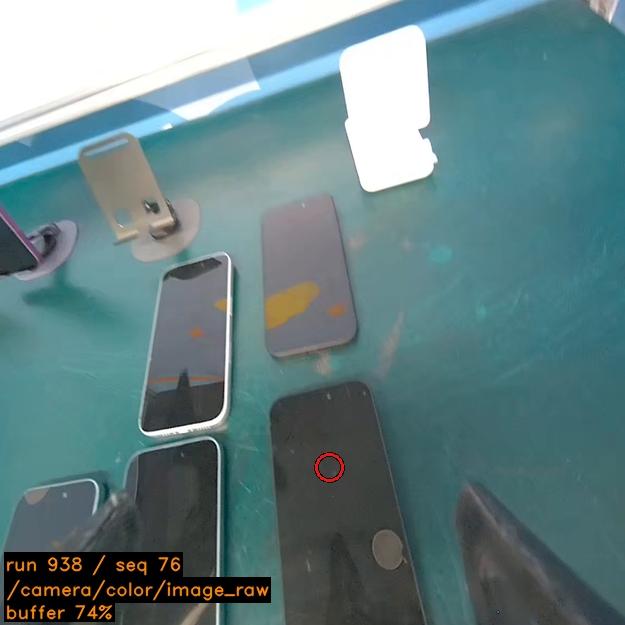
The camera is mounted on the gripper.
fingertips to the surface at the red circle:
13.5 centimetres.
